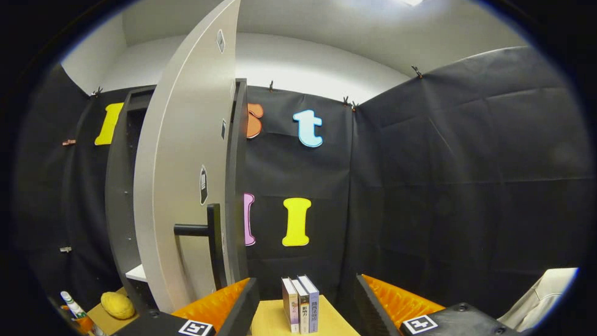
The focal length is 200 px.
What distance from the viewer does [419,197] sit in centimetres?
68.7

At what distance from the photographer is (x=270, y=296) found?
0.829 m

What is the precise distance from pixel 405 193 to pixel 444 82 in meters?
0.615

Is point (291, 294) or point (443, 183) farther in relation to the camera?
point (443, 183)

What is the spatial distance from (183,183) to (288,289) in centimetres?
56.7

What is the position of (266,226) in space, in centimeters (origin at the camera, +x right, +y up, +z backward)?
(-15.9, -32.2, -91.6)

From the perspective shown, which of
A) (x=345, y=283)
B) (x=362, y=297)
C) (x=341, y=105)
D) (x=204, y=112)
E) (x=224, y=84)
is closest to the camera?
(x=362, y=297)

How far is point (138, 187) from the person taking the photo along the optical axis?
80 mm

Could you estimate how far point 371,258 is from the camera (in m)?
0.830

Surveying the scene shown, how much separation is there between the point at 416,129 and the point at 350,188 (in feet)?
1.758

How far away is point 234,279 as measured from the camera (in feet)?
1.176

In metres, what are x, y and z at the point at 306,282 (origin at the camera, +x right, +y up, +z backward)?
(0.024, -0.424, -0.544)

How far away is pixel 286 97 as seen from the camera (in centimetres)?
111.1

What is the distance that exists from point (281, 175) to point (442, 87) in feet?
3.022

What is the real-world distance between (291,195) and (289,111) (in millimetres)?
534

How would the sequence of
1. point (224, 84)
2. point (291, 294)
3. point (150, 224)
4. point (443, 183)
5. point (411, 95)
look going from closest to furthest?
point (150, 224), point (224, 84), point (291, 294), point (443, 183), point (411, 95)

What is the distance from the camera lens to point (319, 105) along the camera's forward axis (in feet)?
3.864

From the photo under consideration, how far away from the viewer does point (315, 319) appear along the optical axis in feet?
1.496

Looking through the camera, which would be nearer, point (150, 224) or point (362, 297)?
point (150, 224)

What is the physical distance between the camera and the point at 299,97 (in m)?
1.143

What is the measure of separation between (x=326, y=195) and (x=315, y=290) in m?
0.631

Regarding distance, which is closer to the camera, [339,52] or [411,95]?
[411,95]

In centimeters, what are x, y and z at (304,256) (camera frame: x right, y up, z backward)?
(2.7, -52.5, -93.8)
